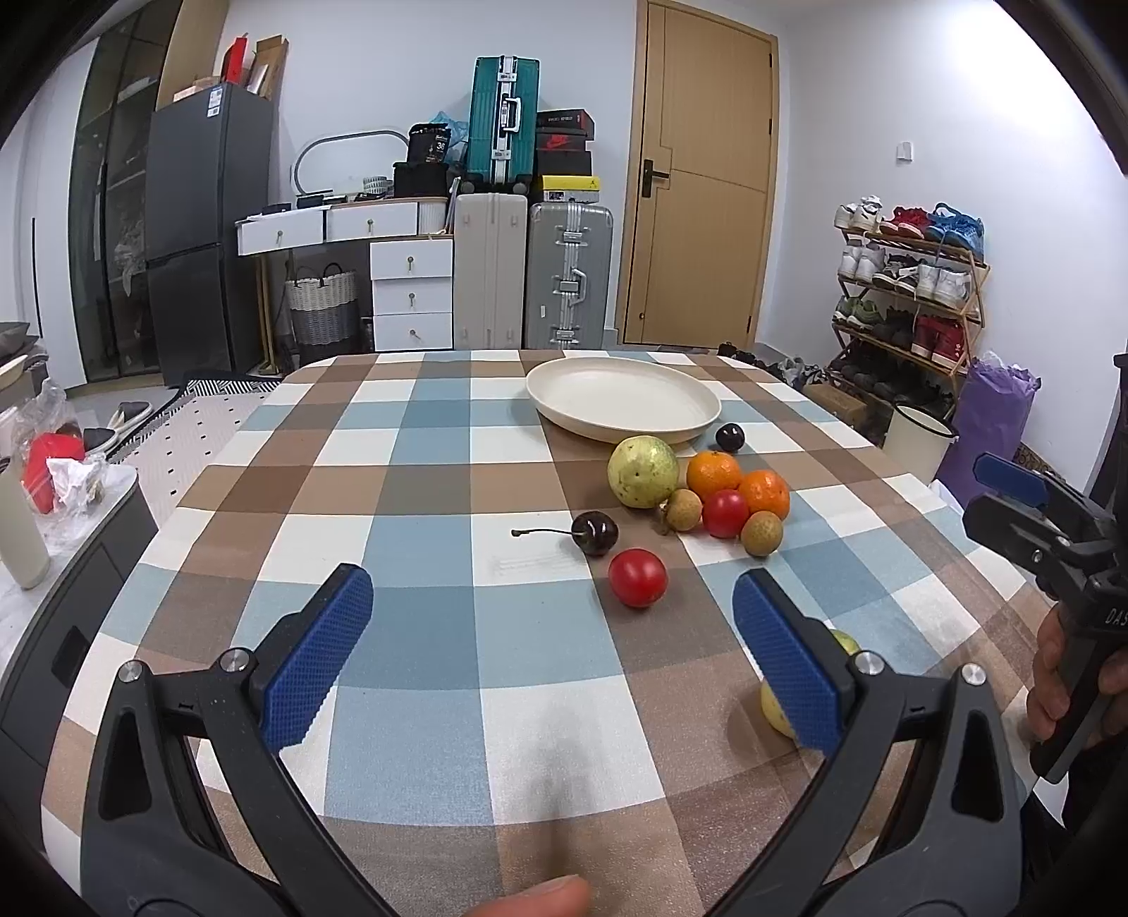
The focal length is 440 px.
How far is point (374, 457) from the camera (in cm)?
33.7
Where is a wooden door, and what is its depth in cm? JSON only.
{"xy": [699, 177], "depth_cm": 211.7}
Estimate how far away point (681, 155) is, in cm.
203.6
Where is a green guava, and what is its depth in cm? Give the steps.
Location: (642, 471)
Endpoints: (643, 435), (643, 509)
Apparent size = 509 - 435 = 74 px
Physical size ≈ 4.9 cm
Distance from the camera = focal length · physical size / apparent size = 440 · 4.9 / 74 = 29.1 cm
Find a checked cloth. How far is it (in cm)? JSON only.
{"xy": [424, 494], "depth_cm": 29.8}
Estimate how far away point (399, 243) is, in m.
1.562
